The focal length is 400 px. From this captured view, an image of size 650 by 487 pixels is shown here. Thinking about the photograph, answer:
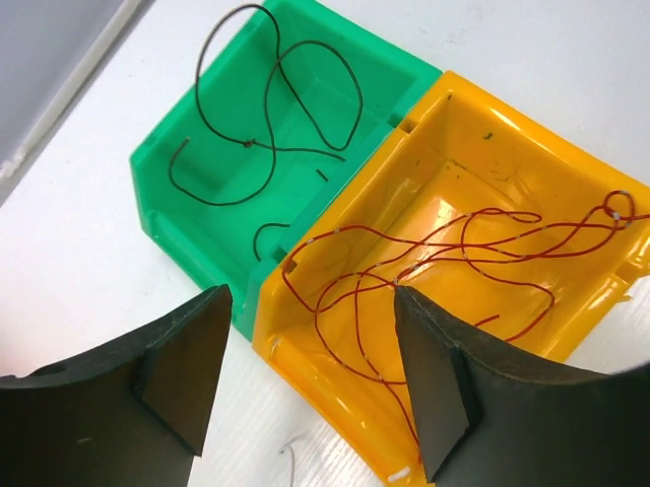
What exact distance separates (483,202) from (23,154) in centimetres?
43.6

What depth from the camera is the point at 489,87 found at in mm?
270

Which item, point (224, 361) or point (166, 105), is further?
point (166, 105)

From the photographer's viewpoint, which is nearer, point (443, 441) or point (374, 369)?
point (443, 441)

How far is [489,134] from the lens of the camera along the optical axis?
192 millimetres

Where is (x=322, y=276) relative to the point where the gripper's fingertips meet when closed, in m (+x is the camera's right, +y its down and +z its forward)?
(0.003, -0.001, 0.067)

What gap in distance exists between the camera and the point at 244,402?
26.4cm

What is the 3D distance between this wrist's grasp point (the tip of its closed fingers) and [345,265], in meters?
0.086

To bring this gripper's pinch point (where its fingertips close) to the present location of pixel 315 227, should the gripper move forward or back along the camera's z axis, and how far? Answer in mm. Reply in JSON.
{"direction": "forward", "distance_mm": 41}

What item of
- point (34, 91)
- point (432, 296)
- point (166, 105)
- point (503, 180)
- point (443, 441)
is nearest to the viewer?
point (443, 441)

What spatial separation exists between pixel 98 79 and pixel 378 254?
1.071ft

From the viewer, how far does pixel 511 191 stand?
226 mm

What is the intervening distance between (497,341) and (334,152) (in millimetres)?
216

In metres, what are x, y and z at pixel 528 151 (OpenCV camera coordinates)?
(0.092, -0.045, 0.180)

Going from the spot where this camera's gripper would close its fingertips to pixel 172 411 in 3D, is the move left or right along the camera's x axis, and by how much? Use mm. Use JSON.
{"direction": "left", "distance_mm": 32}

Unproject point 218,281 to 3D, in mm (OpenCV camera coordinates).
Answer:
(-66, 19, 240)

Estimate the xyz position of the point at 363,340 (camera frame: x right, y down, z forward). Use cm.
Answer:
(2.2, 5.6, 24.5)

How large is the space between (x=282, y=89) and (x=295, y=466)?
24.6 cm

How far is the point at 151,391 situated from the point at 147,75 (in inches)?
14.12

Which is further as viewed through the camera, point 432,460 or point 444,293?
point 444,293

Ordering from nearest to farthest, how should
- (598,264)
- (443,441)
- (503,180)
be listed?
(443,441)
(598,264)
(503,180)

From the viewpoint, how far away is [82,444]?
0.062 m

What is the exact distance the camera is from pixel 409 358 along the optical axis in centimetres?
12.7

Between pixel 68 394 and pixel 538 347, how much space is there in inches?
6.59

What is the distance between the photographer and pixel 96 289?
31.9 cm

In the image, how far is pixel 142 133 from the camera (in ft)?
1.133

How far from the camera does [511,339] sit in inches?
8.71
